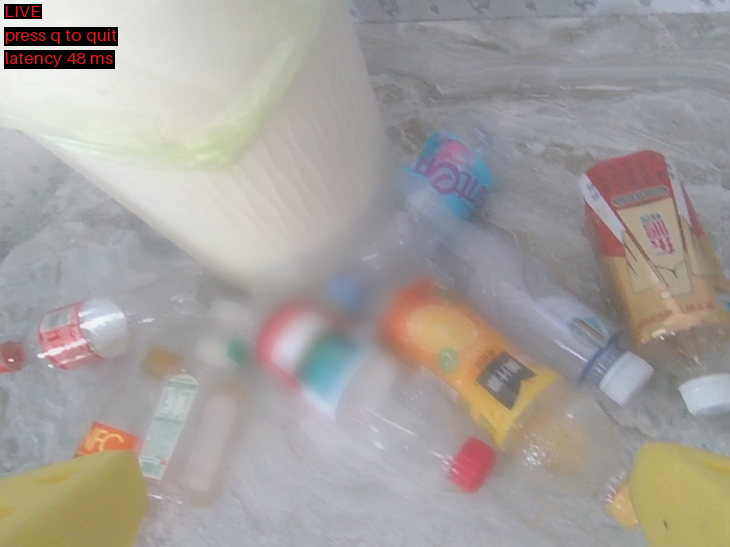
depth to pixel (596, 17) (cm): 52.6
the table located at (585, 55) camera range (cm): 50.3
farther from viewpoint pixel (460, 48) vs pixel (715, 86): pixel (460, 48)
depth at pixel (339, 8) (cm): 32.7
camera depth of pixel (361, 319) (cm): 43.1
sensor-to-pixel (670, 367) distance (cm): 30.2
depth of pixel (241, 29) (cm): 23.9
